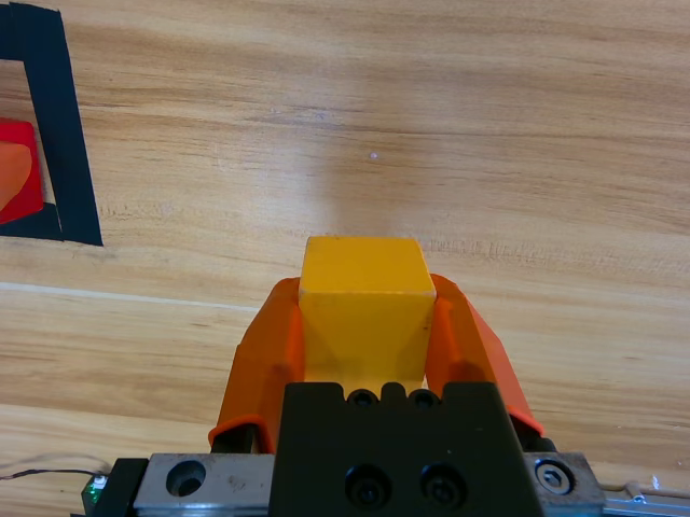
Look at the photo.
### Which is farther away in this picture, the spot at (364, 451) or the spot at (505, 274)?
The spot at (505, 274) lies farther out.

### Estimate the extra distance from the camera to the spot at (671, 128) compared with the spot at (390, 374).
I'd say 3.6 centimeters.

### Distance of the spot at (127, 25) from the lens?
Close to 16.7 centimeters.

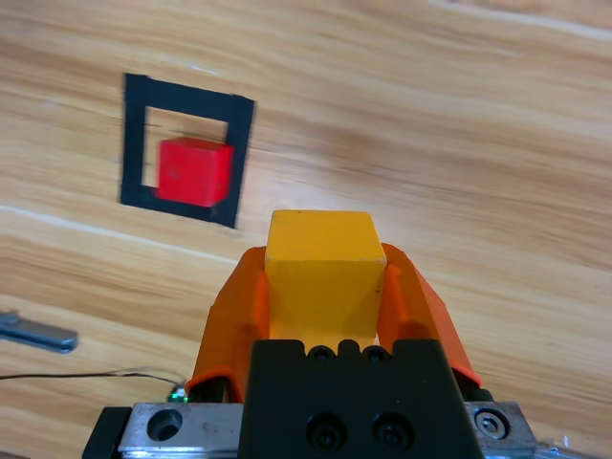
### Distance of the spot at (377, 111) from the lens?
Close to 27.0 centimeters.

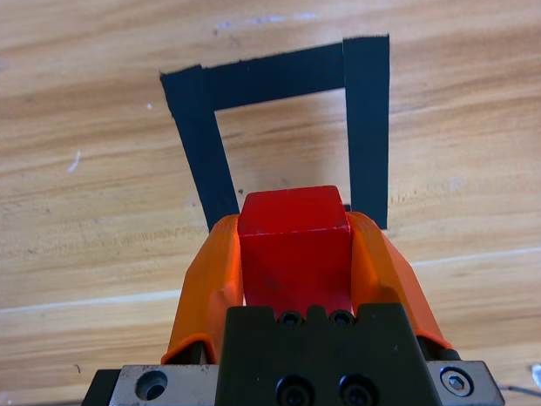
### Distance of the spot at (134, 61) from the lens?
Close to 15.3 centimeters.

